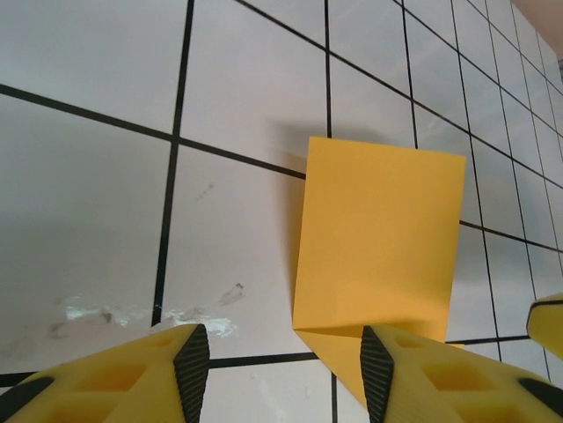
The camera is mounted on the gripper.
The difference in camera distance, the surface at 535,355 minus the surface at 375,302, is fifteen centimetres.
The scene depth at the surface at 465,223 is thirty-one centimetres.
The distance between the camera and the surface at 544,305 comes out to sixteen centimetres.
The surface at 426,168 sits nineteen centimetres from the camera.
